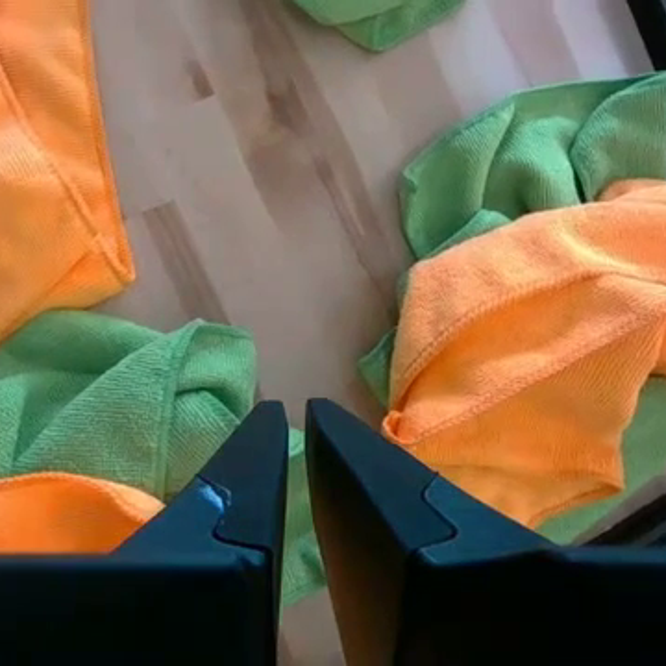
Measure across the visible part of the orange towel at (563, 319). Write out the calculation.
True size ≈ 14.2 cm
Edges: (523, 219), (621, 465)
Size in the image = √((621 - 523)² + (465 - 219)²) = 265 px
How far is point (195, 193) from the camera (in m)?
0.317
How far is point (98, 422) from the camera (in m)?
0.262
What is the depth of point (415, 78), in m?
0.344
